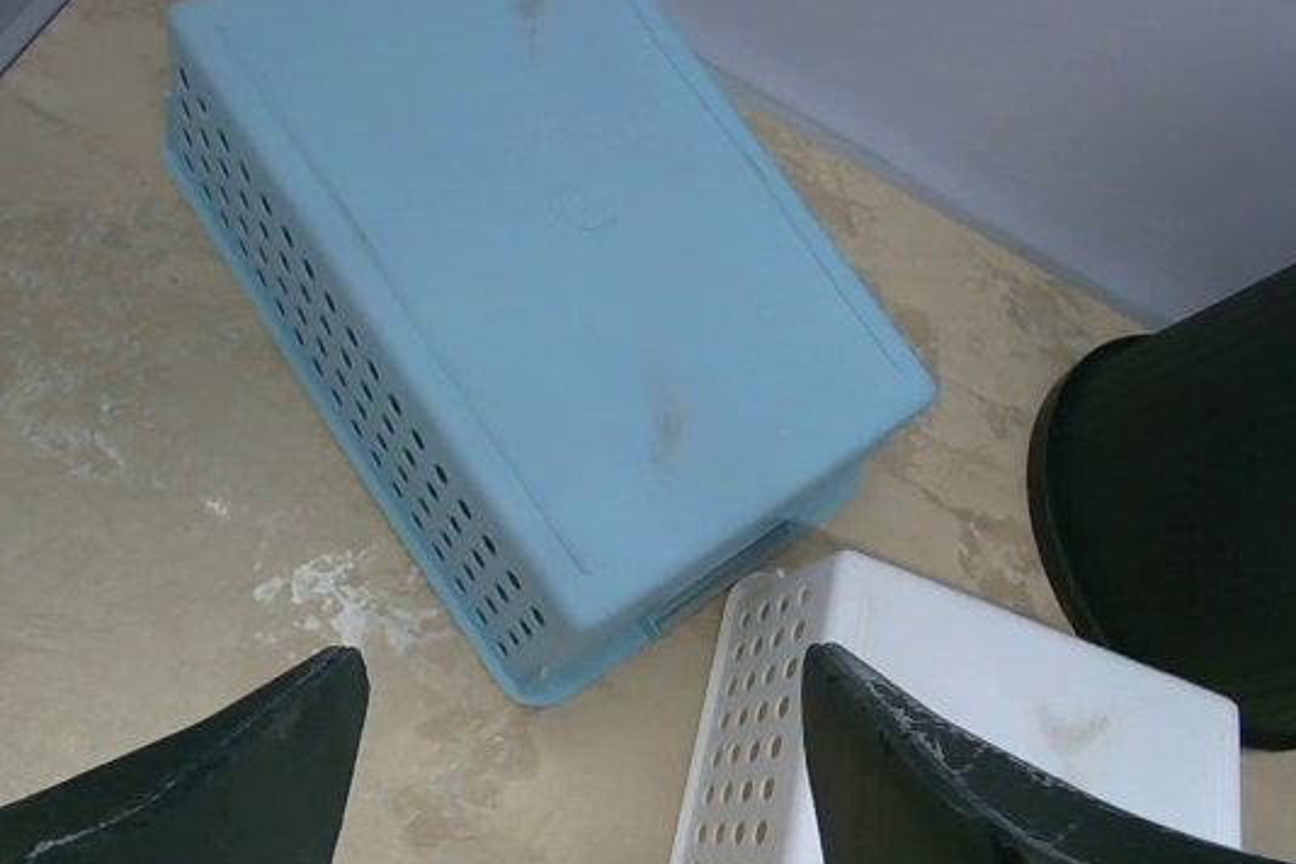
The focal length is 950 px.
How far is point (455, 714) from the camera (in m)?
0.360
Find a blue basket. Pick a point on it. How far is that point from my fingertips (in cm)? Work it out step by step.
Where the fingertips would meet: at (581, 667), depth ≈ 14.8 cm
Blue basket: at (598, 360), depth ≈ 33.2 cm
Forward = object depth - fingertip depth = 33.2 - 14.8 = 18.4 cm
Right of the fingertips ≈ -0.4 cm
Down from the fingertips ≈ -7.7 cm
Distance = √(forward² + right² + down²) = √(18.4² + (-0.4)² + (-7.7)²) = 20.0 cm
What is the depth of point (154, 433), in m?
0.357
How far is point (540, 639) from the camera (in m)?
0.323
